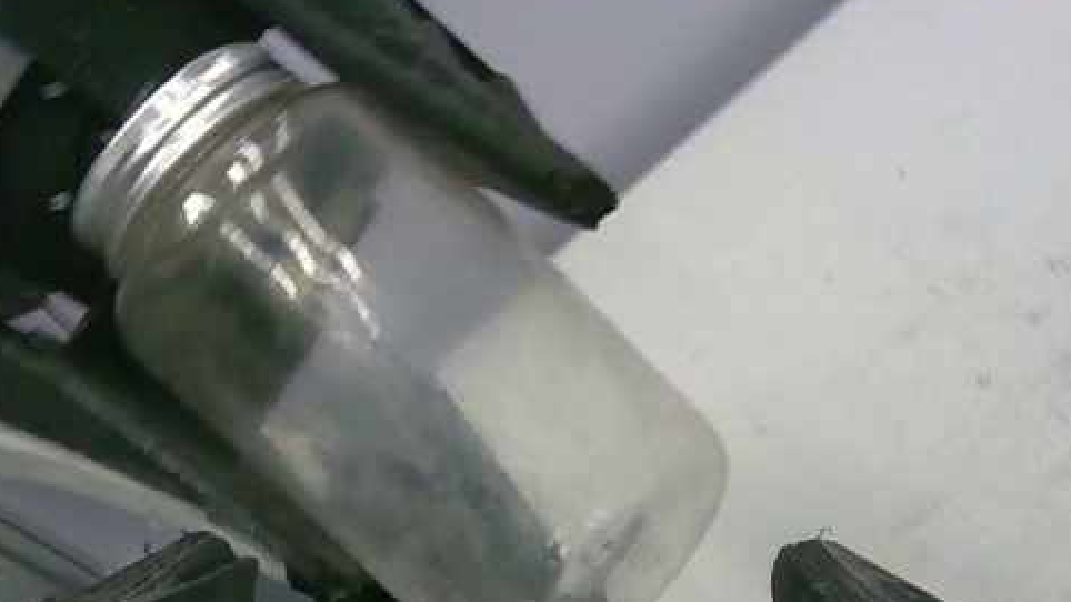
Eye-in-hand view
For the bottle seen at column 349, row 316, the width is 6.3 cm.
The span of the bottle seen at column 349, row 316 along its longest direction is 12.8 cm.
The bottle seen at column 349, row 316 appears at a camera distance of 16.4 cm.
